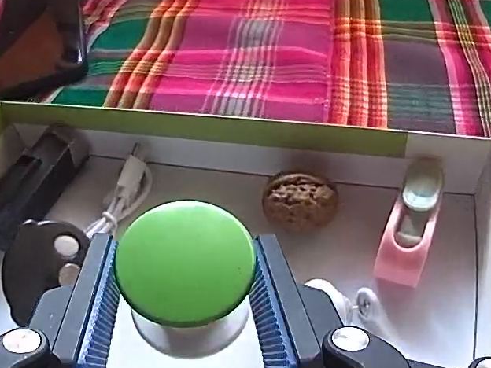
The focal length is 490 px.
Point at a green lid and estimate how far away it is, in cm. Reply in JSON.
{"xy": [184, 260], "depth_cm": 10.9}
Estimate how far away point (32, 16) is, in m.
0.37
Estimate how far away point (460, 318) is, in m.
0.15
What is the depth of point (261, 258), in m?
0.11
